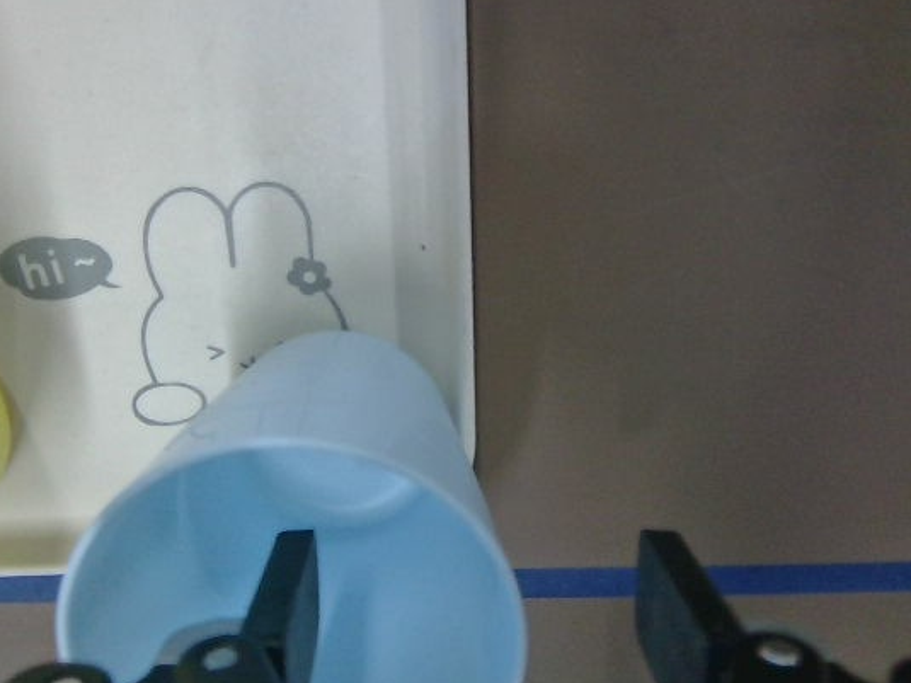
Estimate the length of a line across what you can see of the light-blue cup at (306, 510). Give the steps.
True span ≈ 6.2 cm
Edges: (104, 510), (487, 510)
Apparent span = 487 − 104 = 383 px
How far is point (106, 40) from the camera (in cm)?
18.2
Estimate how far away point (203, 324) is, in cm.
20.2
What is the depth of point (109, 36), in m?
0.182
